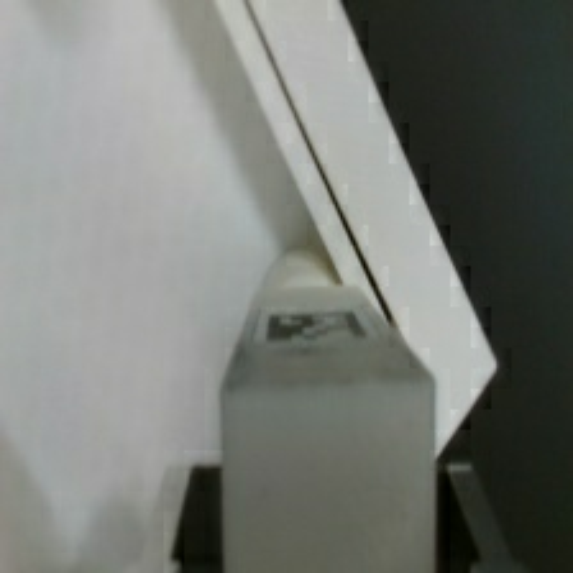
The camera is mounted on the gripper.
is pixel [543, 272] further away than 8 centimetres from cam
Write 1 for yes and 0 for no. 1
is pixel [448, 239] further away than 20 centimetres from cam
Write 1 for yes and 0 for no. 0
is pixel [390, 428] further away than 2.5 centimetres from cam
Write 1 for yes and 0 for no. 1
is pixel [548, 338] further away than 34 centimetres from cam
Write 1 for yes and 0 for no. 0
